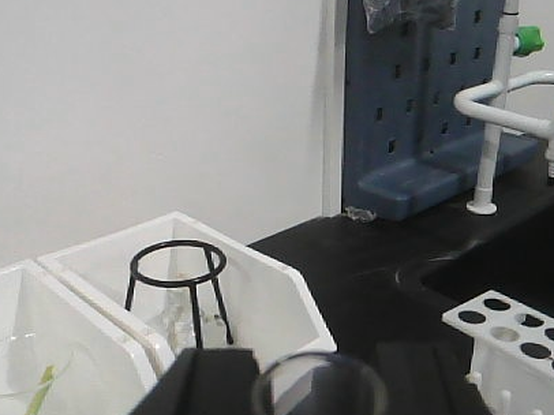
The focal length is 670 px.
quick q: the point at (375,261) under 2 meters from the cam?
Yes.
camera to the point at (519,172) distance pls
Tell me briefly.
Roughly 1.150 meters.
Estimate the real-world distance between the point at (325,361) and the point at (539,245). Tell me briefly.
Close to 1.008 meters.
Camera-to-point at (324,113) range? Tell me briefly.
That's 0.942 meters.
